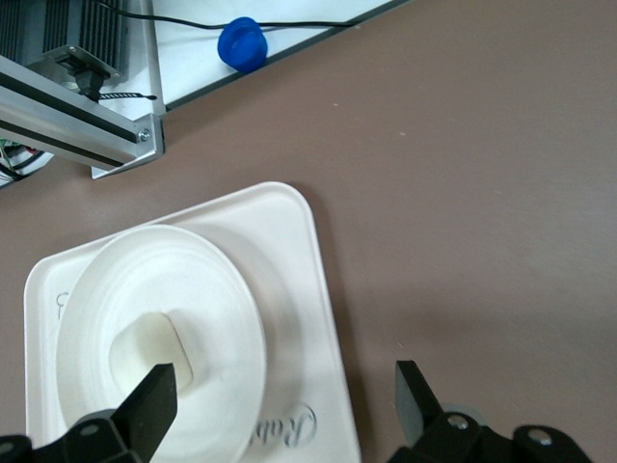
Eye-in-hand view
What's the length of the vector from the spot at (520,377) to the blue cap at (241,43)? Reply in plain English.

Around 31.0 cm.

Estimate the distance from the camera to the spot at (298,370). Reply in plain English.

The spot at (298,370) sits about 25.7 cm away.

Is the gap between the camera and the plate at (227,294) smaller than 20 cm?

Nope.

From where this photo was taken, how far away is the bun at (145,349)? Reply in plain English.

About 25.9 cm from the camera.

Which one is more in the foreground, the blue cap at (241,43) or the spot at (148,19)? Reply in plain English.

That's the blue cap at (241,43).

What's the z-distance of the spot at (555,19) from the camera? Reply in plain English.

Close to 23.0 cm.

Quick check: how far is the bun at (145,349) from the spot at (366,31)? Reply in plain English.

It's about 28.1 cm.

